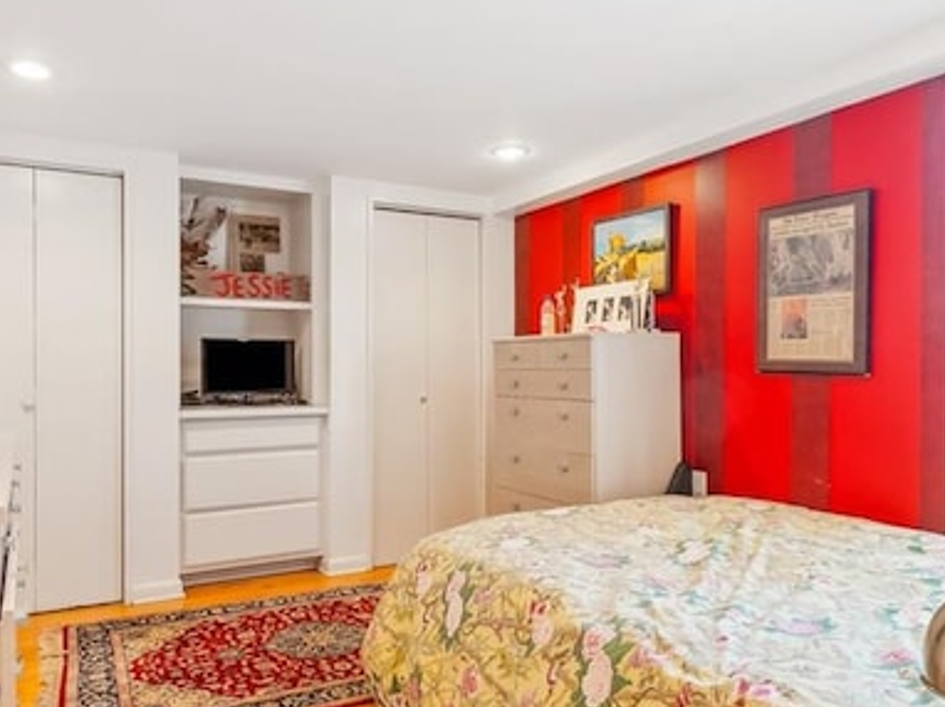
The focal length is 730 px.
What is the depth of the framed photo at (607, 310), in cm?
357.8
